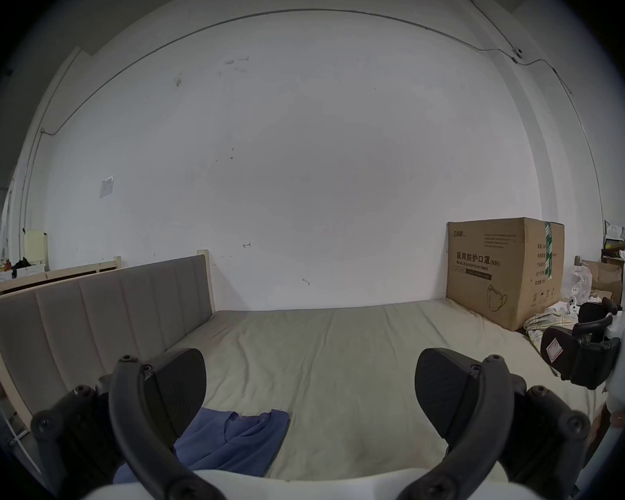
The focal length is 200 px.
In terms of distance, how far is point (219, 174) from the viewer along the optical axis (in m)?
1.085

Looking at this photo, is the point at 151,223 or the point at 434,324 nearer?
the point at 434,324

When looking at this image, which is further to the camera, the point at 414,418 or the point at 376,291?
the point at 376,291

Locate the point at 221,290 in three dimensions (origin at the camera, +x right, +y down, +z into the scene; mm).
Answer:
(-551, 243, 1132)

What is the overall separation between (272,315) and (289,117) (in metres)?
1.167

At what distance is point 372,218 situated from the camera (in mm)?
1115

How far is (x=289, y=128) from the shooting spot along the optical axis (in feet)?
3.511

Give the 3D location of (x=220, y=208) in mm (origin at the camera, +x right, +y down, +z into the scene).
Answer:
(-544, -252, 1100)

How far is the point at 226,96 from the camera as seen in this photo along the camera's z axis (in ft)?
3.418

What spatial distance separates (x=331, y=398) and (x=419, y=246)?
3.334 ft

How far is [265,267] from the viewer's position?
1127 mm

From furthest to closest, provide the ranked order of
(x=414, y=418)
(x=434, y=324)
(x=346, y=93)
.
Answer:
(x=346, y=93)
(x=434, y=324)
(x=414, y=418)

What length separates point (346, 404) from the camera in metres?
0.396

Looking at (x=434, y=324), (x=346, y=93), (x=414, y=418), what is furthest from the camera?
(x=346, y=93)

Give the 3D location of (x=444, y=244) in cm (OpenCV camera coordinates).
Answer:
(85.4, -4.4, 113.0)

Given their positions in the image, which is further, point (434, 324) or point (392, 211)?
point (392, 211)

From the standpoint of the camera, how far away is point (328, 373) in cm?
53.0

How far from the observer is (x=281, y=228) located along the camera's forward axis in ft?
3.655

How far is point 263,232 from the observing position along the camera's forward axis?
1114 millimetres

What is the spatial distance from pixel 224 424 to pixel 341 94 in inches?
63.75

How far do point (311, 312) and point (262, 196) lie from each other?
706 mm

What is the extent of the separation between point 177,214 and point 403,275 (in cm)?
146.9

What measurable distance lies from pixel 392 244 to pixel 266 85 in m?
1.319
